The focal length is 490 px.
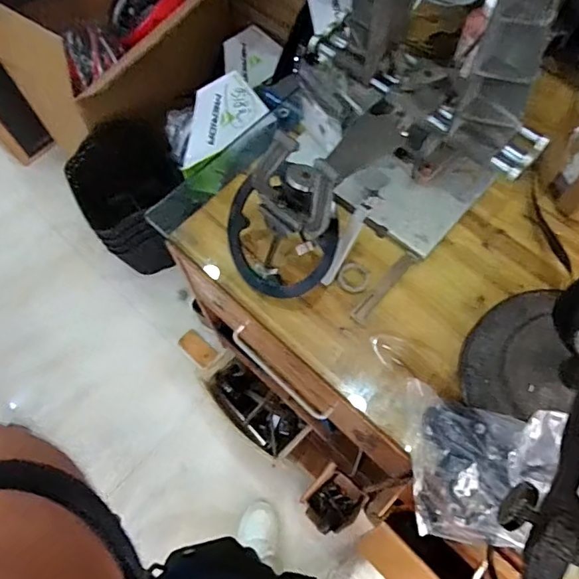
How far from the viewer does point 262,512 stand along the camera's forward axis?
126.8 cm

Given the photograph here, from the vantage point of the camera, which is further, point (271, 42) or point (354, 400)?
point (271, 42)

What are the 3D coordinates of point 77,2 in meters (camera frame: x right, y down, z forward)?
(-0.668, -0.904, 1.555)

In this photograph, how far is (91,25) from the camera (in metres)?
1.555

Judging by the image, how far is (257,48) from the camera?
1.630 m

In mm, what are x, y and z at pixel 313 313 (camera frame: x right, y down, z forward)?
(33, 33, 702)

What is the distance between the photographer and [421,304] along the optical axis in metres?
0.704

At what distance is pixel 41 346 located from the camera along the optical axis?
161.1 centimetres

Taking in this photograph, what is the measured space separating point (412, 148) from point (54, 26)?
1.374 m

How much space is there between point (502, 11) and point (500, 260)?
0.343 m

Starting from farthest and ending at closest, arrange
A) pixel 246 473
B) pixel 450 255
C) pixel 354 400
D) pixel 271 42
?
pixel 271 42 > pixel 246 473 > pixel 450 255 > pixel 354 400

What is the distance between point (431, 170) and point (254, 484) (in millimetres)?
983

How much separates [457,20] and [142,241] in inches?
39.89

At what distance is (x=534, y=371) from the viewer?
60.7cm

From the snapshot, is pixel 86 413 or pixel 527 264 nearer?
pixel 527 264

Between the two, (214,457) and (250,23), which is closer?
(214,457)

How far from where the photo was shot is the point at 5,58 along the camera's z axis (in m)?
1.597

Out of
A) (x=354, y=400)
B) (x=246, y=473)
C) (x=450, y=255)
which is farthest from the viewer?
(x=246, y=473)

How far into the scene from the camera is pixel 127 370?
56.29 inches

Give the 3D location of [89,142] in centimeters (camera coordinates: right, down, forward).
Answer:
(-57.6, -42.4, 142.6)

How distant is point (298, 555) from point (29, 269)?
48.88 inches

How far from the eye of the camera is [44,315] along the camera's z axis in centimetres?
162.0

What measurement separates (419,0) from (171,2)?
3.427 ft
